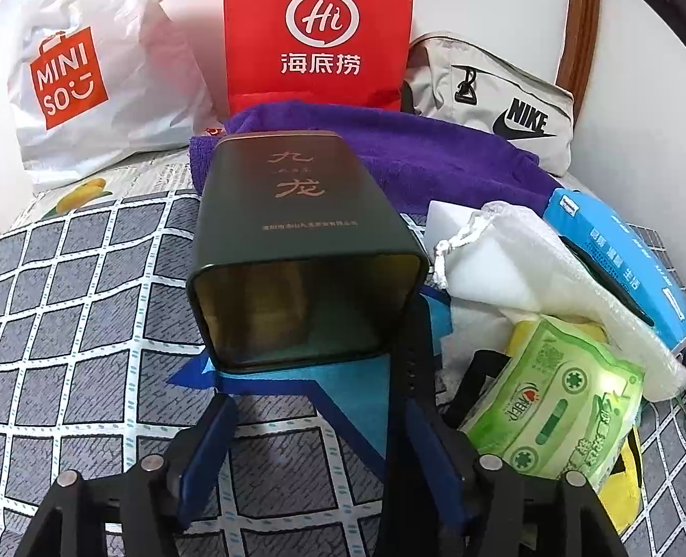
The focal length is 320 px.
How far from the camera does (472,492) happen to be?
5.9 cm

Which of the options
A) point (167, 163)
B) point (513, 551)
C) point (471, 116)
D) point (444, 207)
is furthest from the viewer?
point (471, 116)

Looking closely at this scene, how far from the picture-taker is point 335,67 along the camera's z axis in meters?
0.331

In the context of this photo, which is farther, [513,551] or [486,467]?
[486,467]

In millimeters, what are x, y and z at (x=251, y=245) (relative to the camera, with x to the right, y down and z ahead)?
(-27, -10, 91)

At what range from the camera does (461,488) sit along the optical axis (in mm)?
60

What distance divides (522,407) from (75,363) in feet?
0.633

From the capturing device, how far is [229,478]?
8.9 cm

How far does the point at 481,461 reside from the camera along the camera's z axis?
2.61 inches

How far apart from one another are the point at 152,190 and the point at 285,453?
0.816 feet

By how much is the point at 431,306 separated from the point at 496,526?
5.01 inches

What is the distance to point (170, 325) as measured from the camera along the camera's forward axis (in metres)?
0.131

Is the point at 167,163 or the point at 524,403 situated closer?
the point at 524,403

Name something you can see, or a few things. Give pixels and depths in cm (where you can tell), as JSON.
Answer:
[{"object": "checked bedspread", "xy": [71, 353], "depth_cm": 11.0}, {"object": "black watch strap", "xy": [409, 374], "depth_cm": 11.8}, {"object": "dark green tin", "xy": [296, 220], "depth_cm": 10.2}, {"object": "light green wipe pack", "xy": [558, 405]}]

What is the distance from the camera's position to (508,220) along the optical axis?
0.124 metres

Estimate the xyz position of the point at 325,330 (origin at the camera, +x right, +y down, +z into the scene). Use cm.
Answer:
(-0.7, 2.0, 12.0)

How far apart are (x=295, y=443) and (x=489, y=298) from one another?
0.097 meters

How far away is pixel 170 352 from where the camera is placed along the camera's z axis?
4.80 inches
